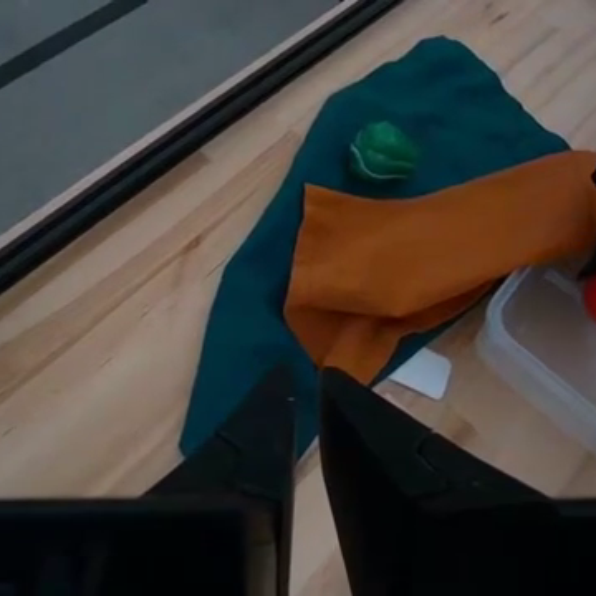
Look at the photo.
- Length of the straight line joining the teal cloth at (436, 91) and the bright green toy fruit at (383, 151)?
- about 13cm
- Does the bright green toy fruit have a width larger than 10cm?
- no
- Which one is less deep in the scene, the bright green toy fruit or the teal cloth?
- the bright green toy fruit
